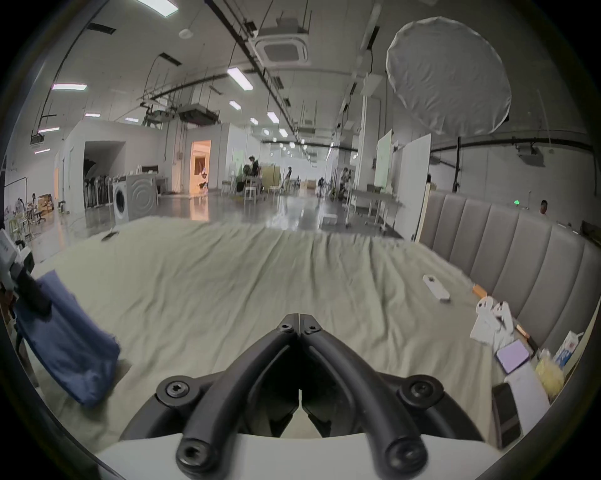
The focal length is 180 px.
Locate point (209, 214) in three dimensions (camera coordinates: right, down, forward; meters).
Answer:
(-1.949, -0.548, 3.442)

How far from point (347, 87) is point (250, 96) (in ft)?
12.51

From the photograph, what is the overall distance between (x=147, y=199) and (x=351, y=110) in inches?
288.07

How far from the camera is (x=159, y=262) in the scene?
47.0 centimetres

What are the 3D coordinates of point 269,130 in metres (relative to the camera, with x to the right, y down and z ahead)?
(-1.412, -4.963, 6.999)

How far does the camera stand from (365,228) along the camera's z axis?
11.168 feet

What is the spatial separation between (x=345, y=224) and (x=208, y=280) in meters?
3.13

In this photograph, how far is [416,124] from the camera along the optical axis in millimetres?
5178

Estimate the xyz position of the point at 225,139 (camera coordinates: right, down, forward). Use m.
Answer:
(-3.008, -4.058, 5.986)

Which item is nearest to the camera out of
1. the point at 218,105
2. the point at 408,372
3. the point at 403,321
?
the point at 408,372

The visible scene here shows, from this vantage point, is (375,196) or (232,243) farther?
(375,196)

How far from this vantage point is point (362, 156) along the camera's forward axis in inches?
206.82

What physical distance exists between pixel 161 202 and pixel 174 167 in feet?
7.98

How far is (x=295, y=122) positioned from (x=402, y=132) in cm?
465.0

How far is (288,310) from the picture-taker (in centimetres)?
37.8

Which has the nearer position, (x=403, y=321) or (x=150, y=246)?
(x=403, y=321)

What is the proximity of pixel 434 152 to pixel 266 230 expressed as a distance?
10.45m

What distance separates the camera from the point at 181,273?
0.44 meters

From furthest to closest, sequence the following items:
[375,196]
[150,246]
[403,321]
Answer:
1. [375,196]
2. [150,246]
3. [403,321]

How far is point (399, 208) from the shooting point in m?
3.05

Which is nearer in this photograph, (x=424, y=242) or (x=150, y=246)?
(x=150, y=246)

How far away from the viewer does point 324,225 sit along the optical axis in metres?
3.24

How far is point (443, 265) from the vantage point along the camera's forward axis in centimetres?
65.2
